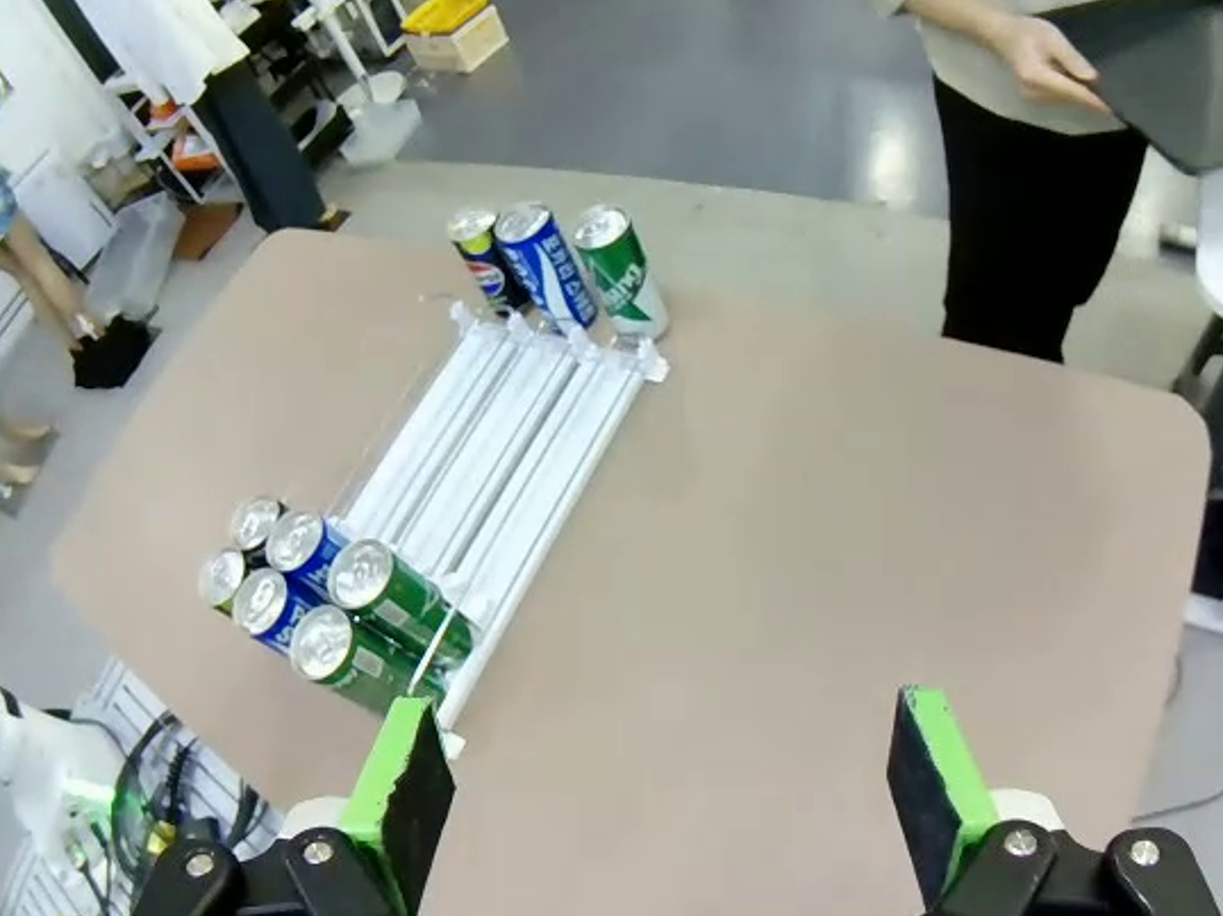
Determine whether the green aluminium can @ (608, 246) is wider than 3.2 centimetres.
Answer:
Yes.
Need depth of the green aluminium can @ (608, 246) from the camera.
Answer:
65.6 centimetres.
